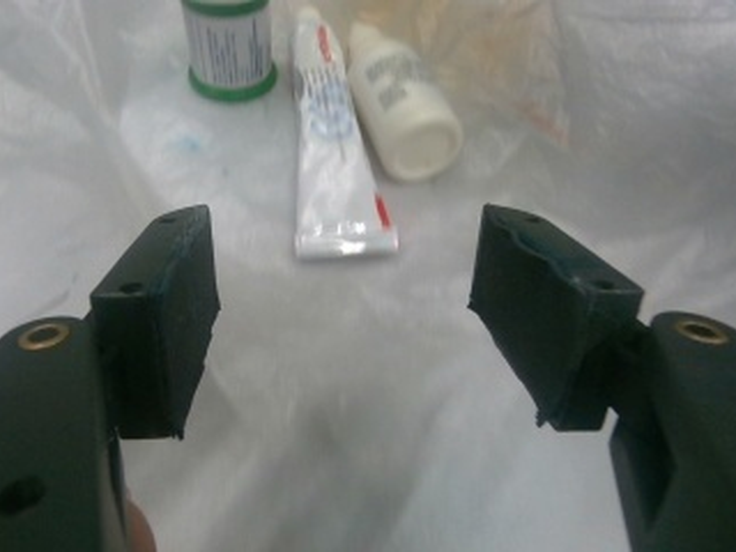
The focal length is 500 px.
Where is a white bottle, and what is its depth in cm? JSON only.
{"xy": [412, 127], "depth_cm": 17.9}
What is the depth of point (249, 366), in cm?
14.5
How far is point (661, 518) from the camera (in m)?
0.060
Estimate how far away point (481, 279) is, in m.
0.105
